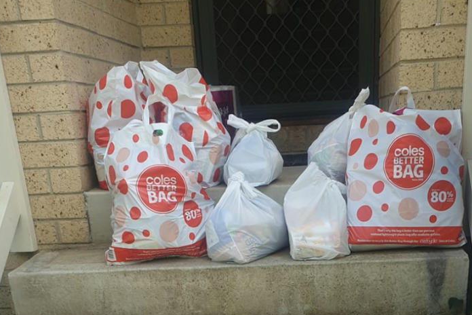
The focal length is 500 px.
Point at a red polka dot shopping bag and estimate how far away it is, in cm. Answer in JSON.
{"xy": [154, 193], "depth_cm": 132.6}
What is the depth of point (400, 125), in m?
1.31
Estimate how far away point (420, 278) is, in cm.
126.1
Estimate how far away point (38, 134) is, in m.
1.46
